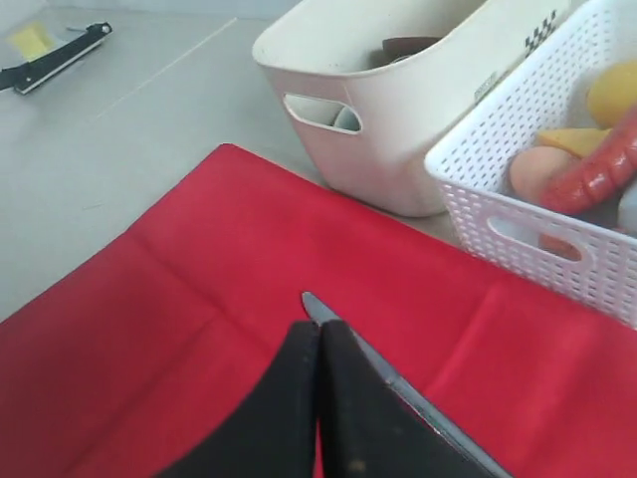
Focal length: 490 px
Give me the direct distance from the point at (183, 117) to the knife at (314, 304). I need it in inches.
17.2 inches.
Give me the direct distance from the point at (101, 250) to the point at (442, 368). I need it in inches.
14.8 inches.
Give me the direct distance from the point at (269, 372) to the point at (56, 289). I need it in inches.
18.9 inches.
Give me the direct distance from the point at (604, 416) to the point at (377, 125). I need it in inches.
8.0 inches.
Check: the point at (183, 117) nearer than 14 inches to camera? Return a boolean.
False
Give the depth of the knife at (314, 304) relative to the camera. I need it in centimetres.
36.3 centimetres.
